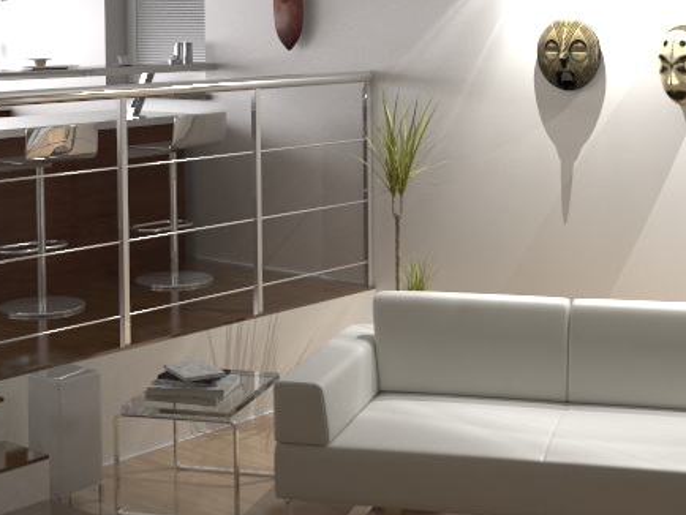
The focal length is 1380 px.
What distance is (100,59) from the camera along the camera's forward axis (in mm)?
7984

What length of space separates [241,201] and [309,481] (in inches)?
115

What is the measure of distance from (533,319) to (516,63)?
4.97ft

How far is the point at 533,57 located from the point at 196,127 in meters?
1.71

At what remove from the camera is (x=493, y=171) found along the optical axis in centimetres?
624

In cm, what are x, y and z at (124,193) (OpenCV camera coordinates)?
(-88, -26, 559)

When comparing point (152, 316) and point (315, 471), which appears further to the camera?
point (152, 316)

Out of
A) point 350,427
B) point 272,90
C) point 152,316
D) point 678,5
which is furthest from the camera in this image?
point 272,90

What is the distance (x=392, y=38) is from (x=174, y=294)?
5.24 ft

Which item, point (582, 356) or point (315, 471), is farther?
point (582, 356)

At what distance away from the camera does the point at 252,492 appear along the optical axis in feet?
17.5

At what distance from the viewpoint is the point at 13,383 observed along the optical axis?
5.29 meters

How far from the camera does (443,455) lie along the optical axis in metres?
4.51

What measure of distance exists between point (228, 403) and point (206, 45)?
9.49ft

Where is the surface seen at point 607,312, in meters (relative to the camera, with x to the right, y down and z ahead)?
(0.94, 0.19, 4.96)

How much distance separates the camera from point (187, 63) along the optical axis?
23.7ft

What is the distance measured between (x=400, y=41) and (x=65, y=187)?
1.83 m

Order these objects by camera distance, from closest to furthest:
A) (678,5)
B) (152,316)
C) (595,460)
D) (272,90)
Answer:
(595,460) < (678,5) < (152,316) < (272,90)

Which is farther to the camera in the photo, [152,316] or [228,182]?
[228,182]

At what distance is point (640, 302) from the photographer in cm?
496

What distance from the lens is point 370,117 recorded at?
6.68 m

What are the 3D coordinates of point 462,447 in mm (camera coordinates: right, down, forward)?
(383, 599, 4531)

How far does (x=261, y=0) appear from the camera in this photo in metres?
7.06
